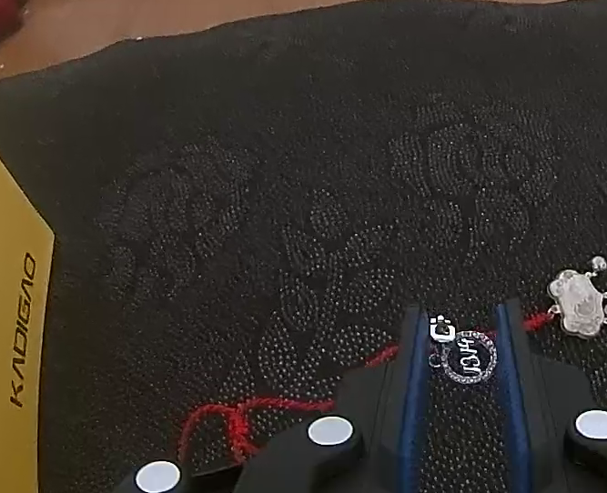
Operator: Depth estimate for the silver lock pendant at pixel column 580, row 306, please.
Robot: 22.1 cm
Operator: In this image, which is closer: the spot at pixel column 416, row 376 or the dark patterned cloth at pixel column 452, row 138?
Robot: the spot at pixel column 416, row 376
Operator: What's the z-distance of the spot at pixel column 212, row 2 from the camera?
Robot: 114.8 cm
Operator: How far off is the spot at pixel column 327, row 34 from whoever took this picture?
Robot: 34.5 cm
